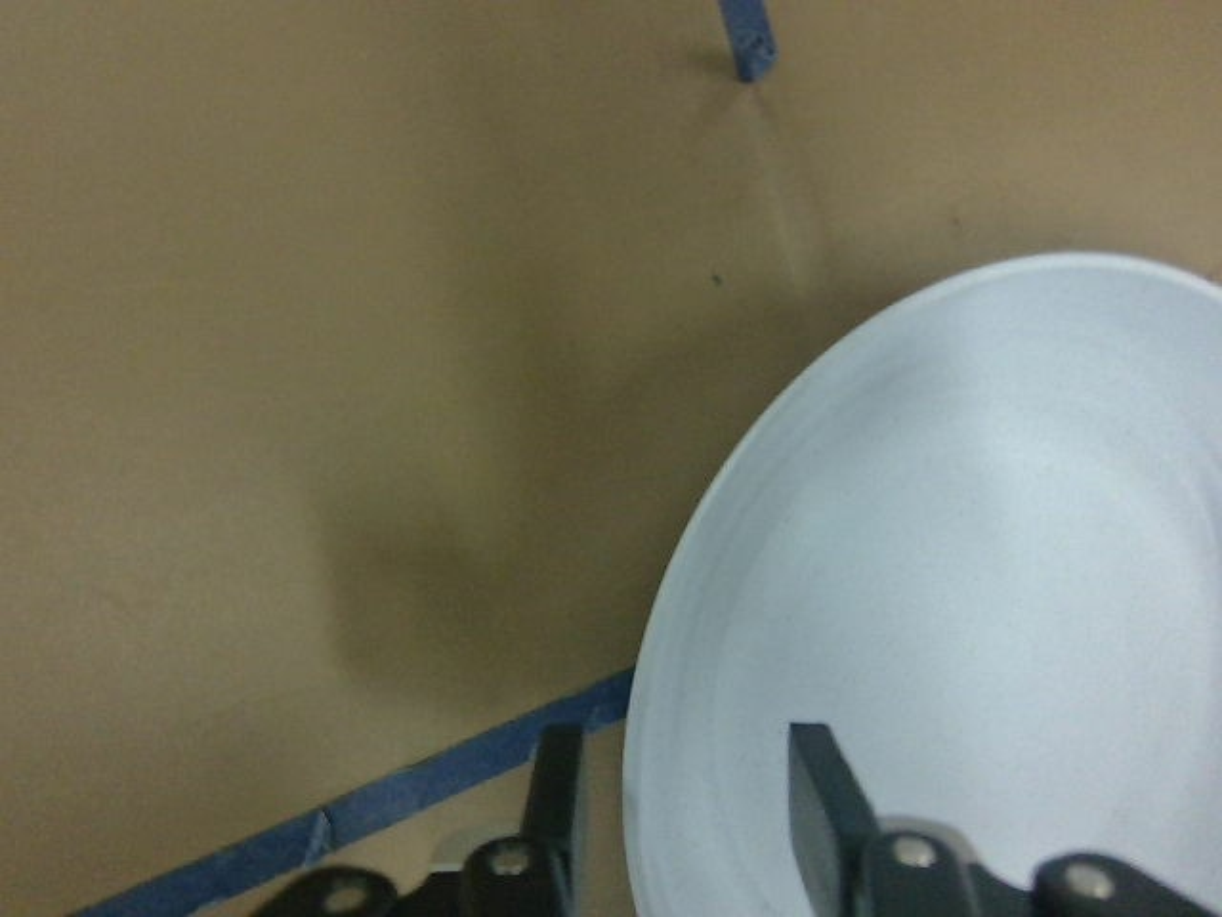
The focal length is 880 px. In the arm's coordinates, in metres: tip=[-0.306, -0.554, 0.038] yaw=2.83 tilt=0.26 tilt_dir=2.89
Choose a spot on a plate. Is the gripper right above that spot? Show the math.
Plate: at (948, 558)
Spot straight below the gripper: (658, 745)
Error right in the picture ≈ 0.074 m
Error up in the picture ≈ 0.030 m
Picture right, in the arm's axes = (cos(yaw), sin(yaw)) = (cos(2.83), sin(2.83)) = (-0.952, 0.307)
Picture up, in the arm's axes = (-sin(yaw), cos(yaw)) = (-0.307, -0.952)
Move = error right × picture right + error up × picture up = 0.074 × (-0.952, 0.307) + 0.030 × (-0.307, -0.952) = (-0.080, -0.006) m
Target = tip + move = (-0.306, -0.554) + (-0.080, -0.006) = (-0.386, -0.560) m
Length of the move = √((-0.080)² + (-0.006)²) = 0.080 m
Lined up (within 0.02 m)? 0.080 ≥ 0.02, so no
